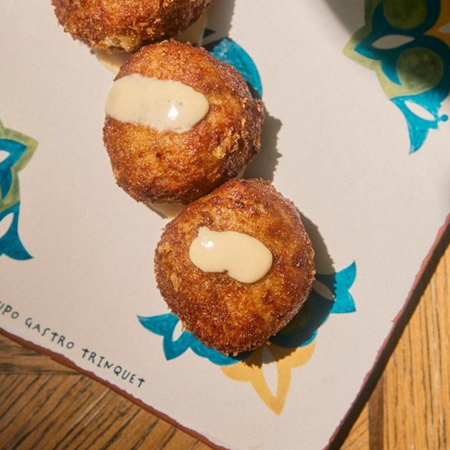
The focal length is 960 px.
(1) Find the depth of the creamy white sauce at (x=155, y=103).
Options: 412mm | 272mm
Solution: 272mm
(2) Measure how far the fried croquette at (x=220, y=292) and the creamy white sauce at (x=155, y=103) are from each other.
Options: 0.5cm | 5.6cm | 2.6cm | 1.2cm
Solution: 5.6cm
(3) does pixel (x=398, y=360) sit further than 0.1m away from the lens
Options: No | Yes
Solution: Yes
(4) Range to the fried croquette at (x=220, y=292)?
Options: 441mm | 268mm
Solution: 268mm
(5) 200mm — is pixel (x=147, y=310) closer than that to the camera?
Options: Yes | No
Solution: No
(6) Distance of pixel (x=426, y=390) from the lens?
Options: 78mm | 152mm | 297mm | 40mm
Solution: 297mm
